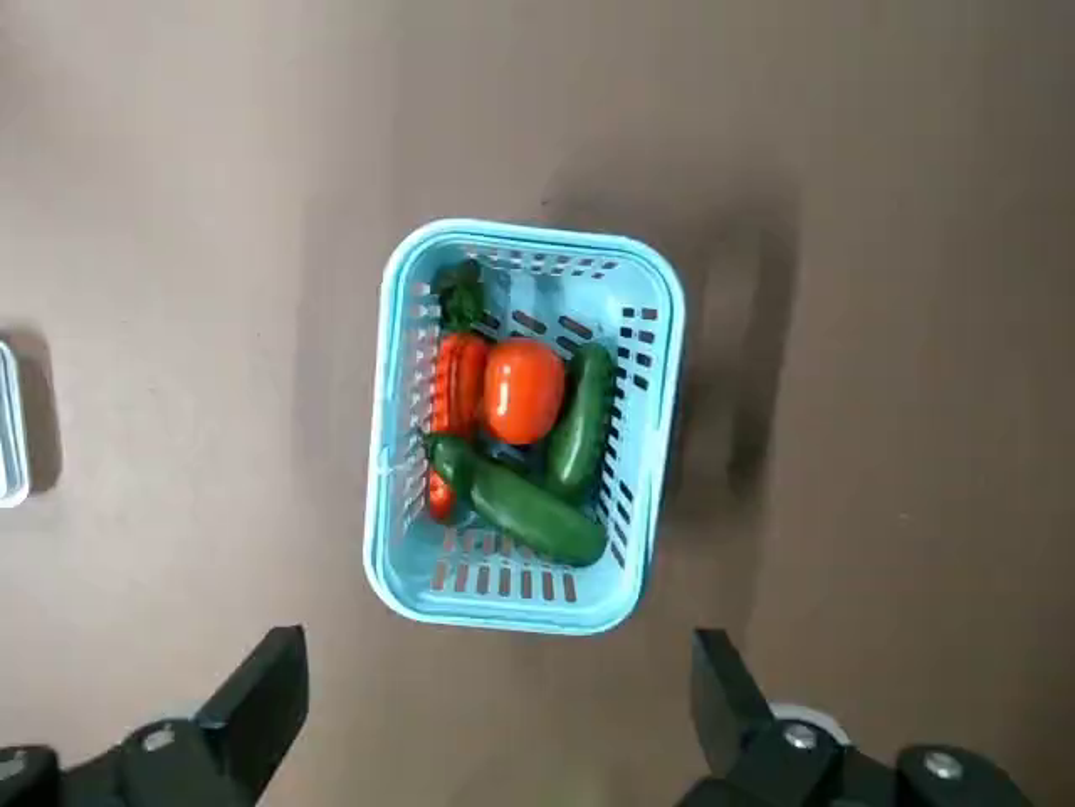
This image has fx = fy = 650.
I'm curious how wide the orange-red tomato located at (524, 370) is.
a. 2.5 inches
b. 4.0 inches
a.
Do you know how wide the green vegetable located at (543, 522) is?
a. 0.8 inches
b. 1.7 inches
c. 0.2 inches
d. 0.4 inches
b.
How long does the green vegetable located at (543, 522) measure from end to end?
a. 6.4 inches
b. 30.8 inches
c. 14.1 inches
a.
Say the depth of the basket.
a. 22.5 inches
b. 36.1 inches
a.
